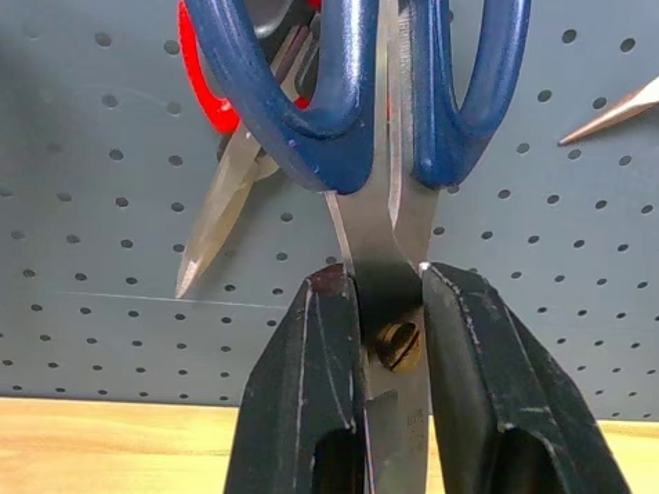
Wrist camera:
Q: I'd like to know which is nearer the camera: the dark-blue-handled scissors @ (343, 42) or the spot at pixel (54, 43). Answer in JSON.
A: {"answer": "dark-blue-handled scissors @ (343, 42)"}
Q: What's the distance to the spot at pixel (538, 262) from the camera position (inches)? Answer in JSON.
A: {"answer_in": 11.3}
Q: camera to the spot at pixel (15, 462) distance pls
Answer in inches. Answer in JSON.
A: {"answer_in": 12.1}
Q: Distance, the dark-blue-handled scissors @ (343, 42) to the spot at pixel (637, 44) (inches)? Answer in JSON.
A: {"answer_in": 7.2}
